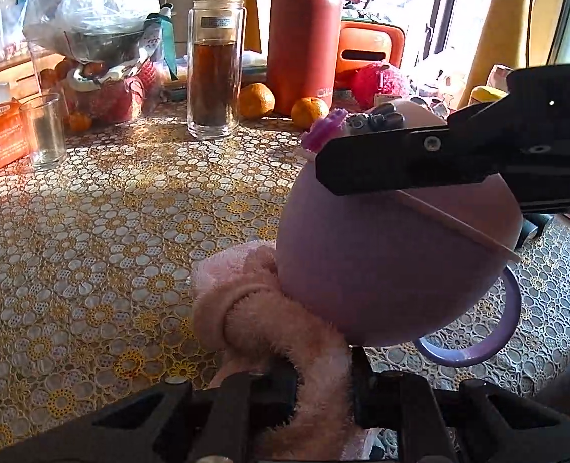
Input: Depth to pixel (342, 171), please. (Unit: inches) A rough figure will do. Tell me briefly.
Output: The distance between the lens and pixel (342, 171) is 4 in.
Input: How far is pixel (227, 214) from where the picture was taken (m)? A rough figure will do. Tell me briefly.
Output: The z-distance from the camera to pixel (227, 214) is 0.32 m.
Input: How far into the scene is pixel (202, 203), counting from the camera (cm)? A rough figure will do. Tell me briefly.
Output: The distance between the lens and pixel (202, 203) is 33 cm.
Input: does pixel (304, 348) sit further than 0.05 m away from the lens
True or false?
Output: True.
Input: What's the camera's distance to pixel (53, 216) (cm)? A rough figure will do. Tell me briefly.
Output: Measured from the camera, pixel (53, 216) is 30 cm away.
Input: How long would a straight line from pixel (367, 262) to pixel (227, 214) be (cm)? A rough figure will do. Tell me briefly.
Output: Measured in 3D, the distance from pixel (367, 262) to pixel (227, 214) is 22 cm.
